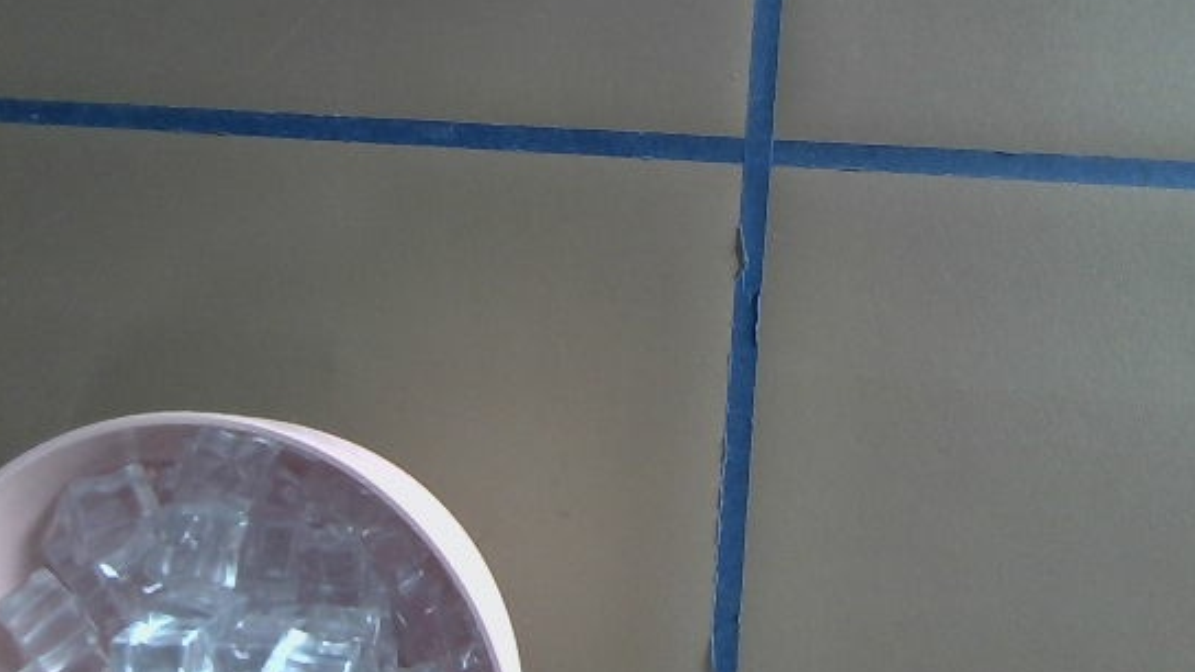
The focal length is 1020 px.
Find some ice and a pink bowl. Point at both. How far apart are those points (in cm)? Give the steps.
Ice: at (161, 655), depth ≈ 32.2 cm
Pink bowl: at (1, 517), depth ≈ 31.8 cm
Gap across the image ≈ 6.6 cm
Depth gap = 32.2 - 31.8 = 0.4 cm
Distance = sqrt(gap across the image^2 + depth gap^2) = sqrt(6.6^2 + 0.4^2) = 6.6 cm
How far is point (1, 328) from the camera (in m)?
0.408
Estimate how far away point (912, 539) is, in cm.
37.0
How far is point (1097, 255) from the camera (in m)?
0.368
